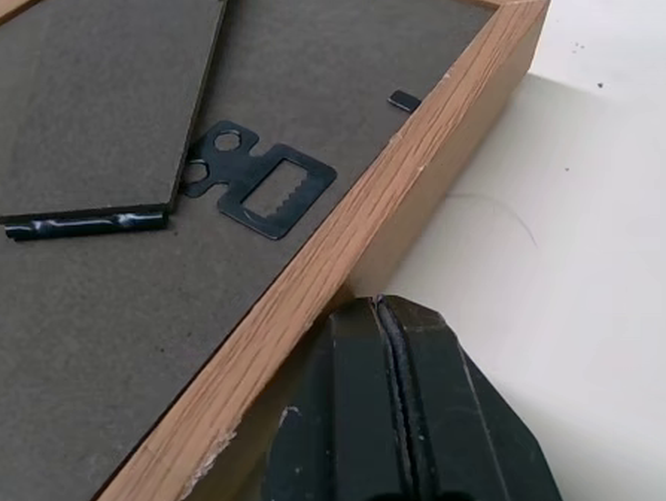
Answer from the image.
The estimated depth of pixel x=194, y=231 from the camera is 10.5 cm.
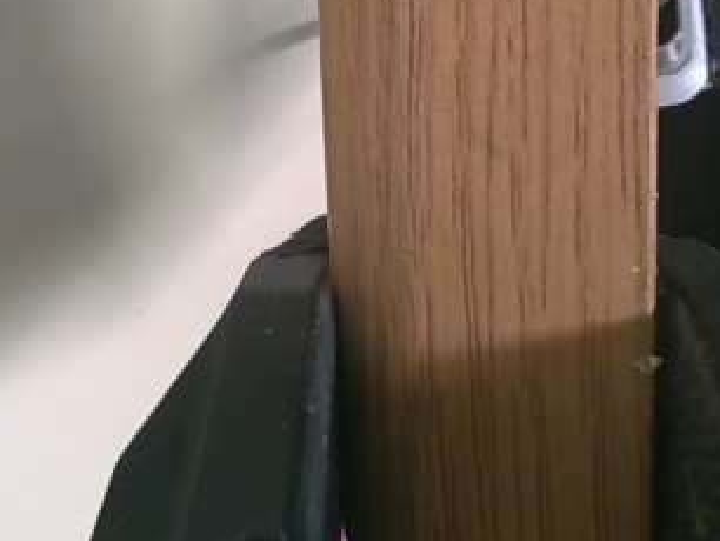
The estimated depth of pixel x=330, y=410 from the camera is 8.2 cm.
